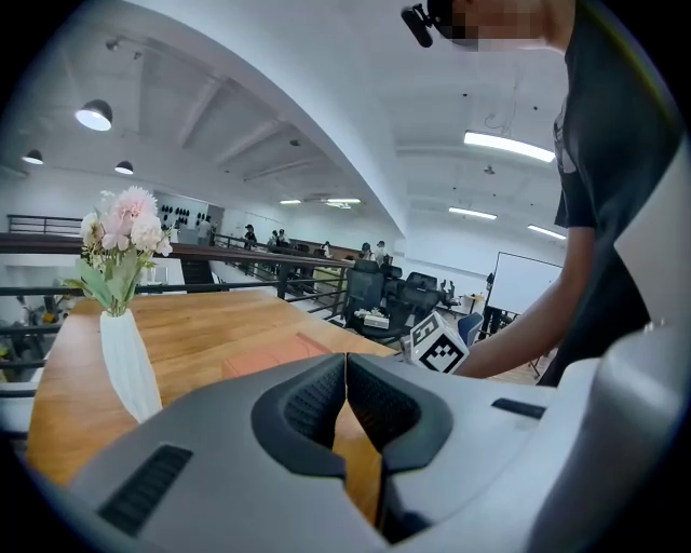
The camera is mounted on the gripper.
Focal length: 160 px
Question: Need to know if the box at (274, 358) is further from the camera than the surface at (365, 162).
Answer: No.

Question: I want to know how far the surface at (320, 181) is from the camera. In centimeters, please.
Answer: 536cm.

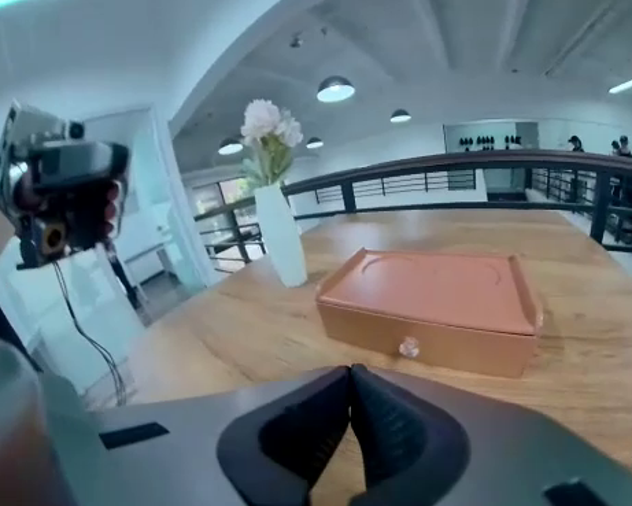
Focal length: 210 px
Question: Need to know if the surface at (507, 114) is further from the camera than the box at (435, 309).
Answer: Yes.

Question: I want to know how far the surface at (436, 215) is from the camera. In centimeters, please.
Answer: 72cm.

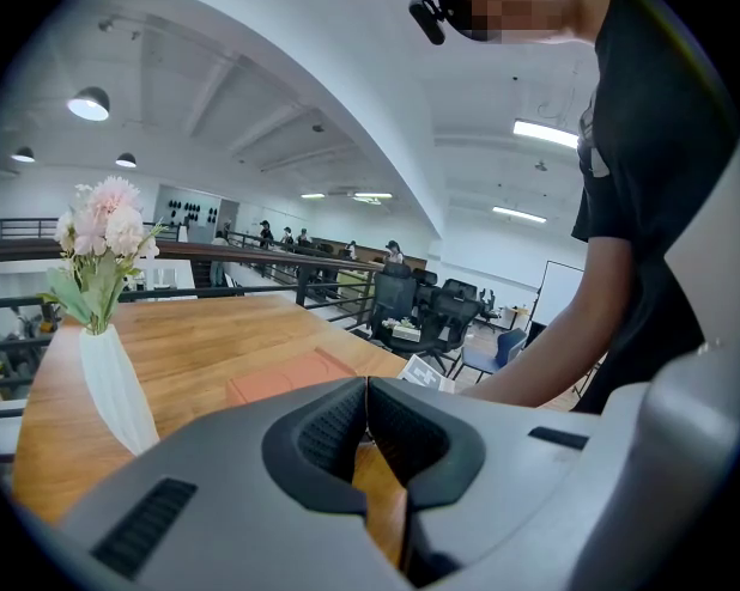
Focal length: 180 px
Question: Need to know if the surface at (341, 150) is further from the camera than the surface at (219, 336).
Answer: Yes.

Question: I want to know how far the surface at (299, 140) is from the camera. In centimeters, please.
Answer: 348cm.

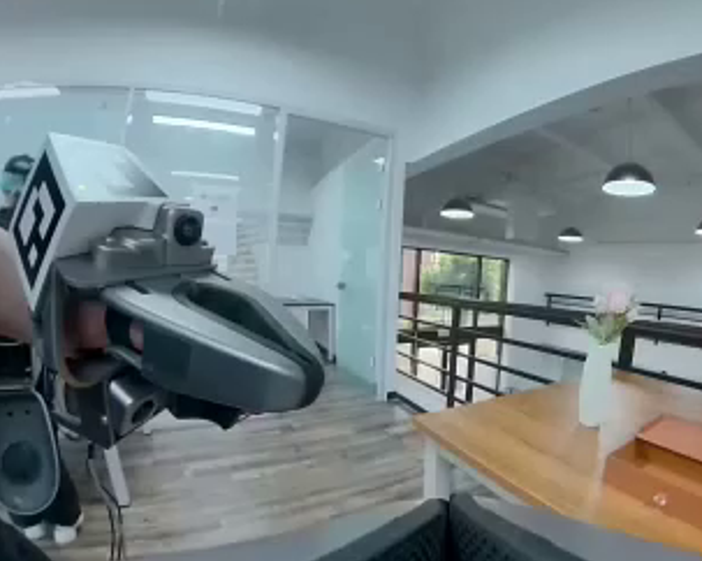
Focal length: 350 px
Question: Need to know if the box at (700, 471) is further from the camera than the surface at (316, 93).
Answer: No.

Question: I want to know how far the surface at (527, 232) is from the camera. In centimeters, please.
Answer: 640cm.

